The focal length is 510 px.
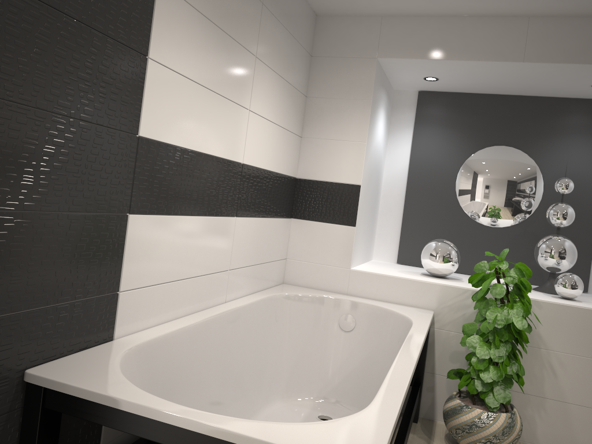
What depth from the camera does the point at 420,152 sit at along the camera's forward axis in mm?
4064

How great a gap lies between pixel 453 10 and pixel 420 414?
2.51m

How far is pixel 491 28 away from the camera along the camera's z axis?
315cm

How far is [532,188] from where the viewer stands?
3.78m

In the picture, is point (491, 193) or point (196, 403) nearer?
point (196, 403)

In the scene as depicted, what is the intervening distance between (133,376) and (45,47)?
109 centimetres

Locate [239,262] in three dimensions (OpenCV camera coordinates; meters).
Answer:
(-0.31, 0.31, 2.77)

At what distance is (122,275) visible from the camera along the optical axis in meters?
1.83

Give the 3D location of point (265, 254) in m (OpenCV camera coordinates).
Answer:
(-0.19, 0.30, 3.13)

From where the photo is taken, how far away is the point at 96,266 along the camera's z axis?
1.69m

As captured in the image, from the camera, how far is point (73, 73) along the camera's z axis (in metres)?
1.49

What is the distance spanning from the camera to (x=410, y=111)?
4126 millimetres

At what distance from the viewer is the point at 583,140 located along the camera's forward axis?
370 centimetres

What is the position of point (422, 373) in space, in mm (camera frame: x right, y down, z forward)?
(765, 1018, 3104)

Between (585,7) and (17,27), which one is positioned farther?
(585,7)

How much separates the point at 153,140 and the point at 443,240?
7.42 ft

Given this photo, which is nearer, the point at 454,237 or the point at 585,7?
the point at 585,7

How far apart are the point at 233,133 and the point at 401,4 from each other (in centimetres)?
145

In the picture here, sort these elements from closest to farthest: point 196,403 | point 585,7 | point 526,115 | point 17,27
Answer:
point 17,27 < point 196,403 < point 585,7 < point 526,115

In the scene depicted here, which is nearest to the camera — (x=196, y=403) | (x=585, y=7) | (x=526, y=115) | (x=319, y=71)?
(x=196, y=403)

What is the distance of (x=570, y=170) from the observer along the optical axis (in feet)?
12.2

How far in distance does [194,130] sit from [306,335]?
1.61 metres

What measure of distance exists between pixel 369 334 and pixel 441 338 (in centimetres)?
46
